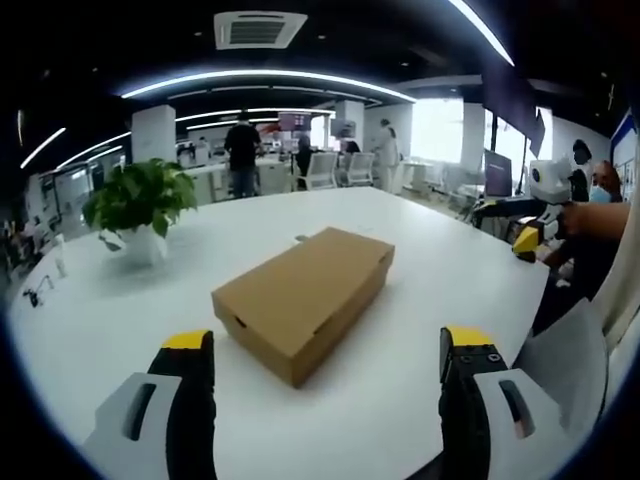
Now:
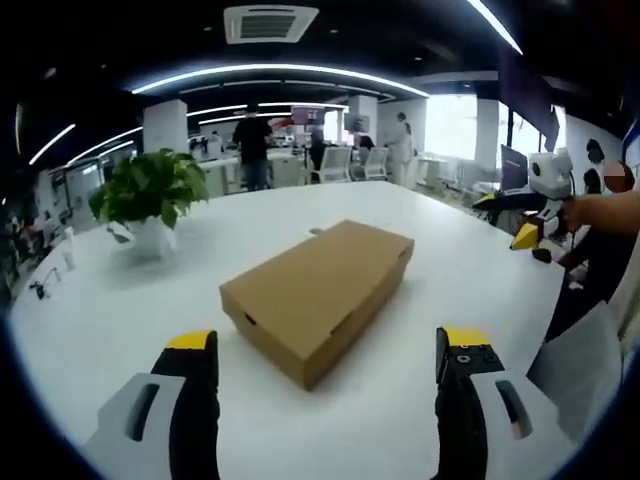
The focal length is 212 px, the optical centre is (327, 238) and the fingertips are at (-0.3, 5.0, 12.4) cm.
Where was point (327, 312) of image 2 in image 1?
[310, 315]
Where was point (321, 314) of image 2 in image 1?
[305, 317]
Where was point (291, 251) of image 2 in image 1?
[277, 258]
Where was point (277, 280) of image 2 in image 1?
[264, 286]
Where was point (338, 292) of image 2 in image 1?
[321, 296]
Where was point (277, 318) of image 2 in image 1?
[265, 322]
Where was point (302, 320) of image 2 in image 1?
[288, 323]
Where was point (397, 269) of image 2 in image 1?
[378, 273]
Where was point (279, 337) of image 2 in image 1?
[267, 339]
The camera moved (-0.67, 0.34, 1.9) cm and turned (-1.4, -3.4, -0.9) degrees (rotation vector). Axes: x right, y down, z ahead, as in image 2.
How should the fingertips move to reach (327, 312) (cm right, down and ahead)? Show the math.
Same point in image 1: (310, 315)
Lens distortion: small
Without the rotation = (310, 315) rotated by (1.4, 3.4, 0.9) degrees = (322, 309)
Shift in x = 322 - 327 = -5 px, too small to triangulate
Estimated depth: about 21.7 cm
Right of the camera: about 0.0 cm
Down from the camera: about 7.9 cm
From the fingertips = (right, down, depth) - fingertips = (0.0, 7.9, 21.7) - (-0.3, 5.0, 12.4) = (0.3, 2.9, 9.3) cm
Between the fingers? no
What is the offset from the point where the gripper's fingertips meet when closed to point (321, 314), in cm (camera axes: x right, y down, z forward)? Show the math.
Same point in image 1: (305, 317)
Lens distortion: small
Without the rotation = (305, 317) rotated by (1.4, 3.4, 0.9) degrees = (317, 311)
Shift in x = 317 - 321 = -4 px, too small to triangulate
Estimated depth: about 21.4 cm
Right of the camera: about -0.6 cm
Down from the camera: about 8.0 cm
From the fingertips = (right, down, depth) - fingertips = (-0.6, 8.0, 21.4) - (-0.3, 5.0, 12.4) = (-0.3, 3.0, 9.0) cm
Between the fingers? no
